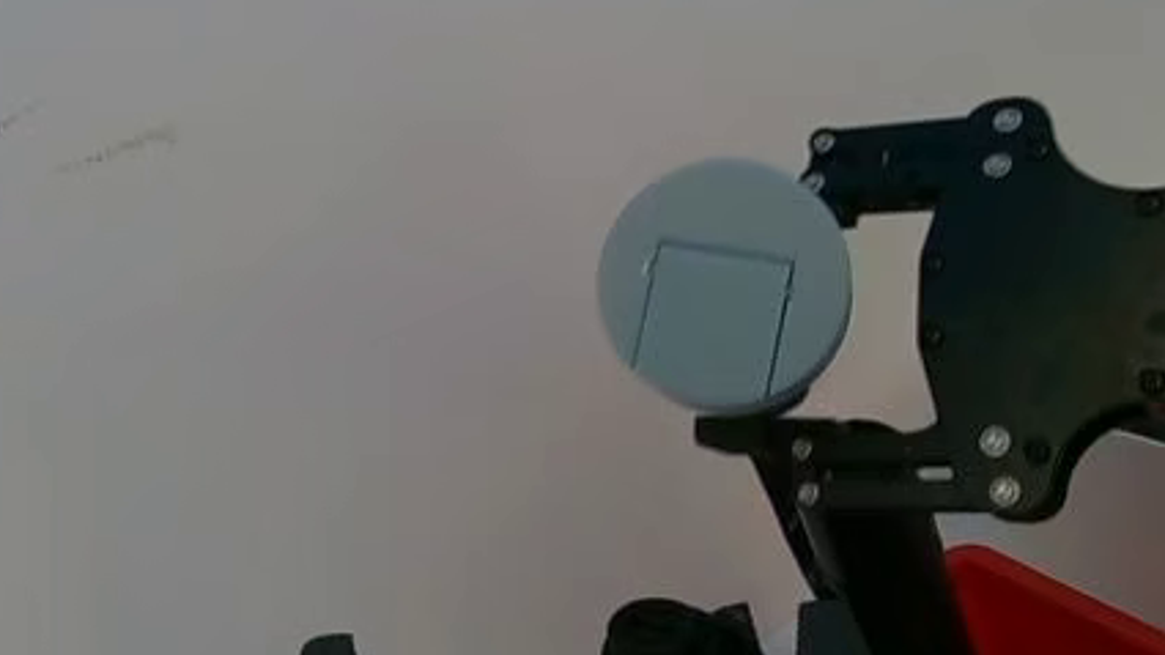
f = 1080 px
### How much is the width of the grey-blue lid at [727, 267] (centimeters)? Number only.
4.9

